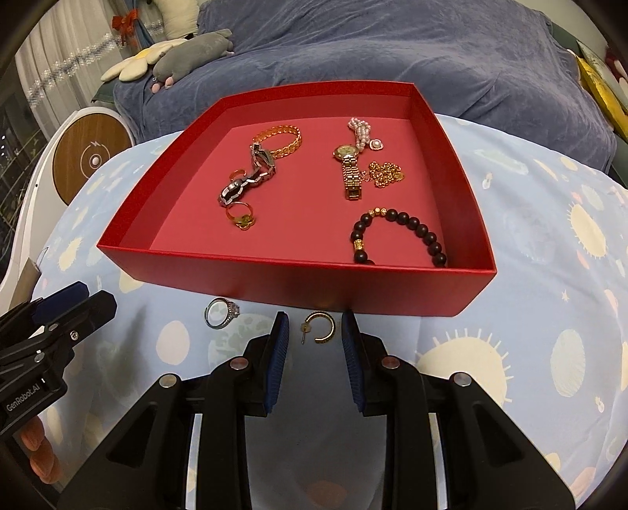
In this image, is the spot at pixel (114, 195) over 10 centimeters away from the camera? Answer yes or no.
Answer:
yes
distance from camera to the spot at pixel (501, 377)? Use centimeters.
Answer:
9.1
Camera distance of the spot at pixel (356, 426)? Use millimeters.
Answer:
95
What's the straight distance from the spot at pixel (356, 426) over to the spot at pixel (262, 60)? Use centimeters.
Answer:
95.2
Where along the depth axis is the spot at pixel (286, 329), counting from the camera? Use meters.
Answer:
0.118
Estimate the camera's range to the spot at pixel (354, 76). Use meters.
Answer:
0.556
